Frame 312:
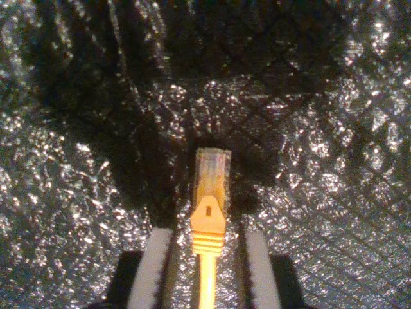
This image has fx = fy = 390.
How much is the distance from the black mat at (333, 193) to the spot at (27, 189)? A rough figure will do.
11 cm
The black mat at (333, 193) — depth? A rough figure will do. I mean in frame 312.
15 cm
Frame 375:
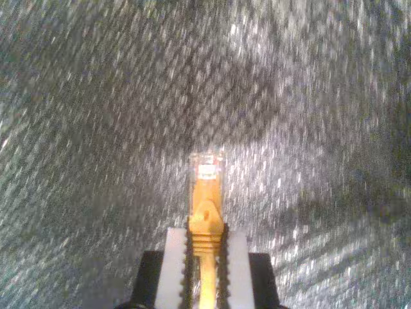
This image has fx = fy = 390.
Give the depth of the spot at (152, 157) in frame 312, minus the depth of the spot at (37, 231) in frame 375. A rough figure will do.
-16 cm
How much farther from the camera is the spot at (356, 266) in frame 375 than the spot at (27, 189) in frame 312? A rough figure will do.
17 cm
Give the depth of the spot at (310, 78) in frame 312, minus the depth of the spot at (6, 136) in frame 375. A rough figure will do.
-16 cm
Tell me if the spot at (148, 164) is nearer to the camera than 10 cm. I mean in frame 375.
no
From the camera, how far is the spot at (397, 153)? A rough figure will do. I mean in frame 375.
29 cm
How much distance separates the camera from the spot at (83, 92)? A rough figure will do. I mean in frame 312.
12 cm
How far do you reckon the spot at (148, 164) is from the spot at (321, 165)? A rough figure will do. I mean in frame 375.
13 cm
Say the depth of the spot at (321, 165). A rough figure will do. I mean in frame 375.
29 cm
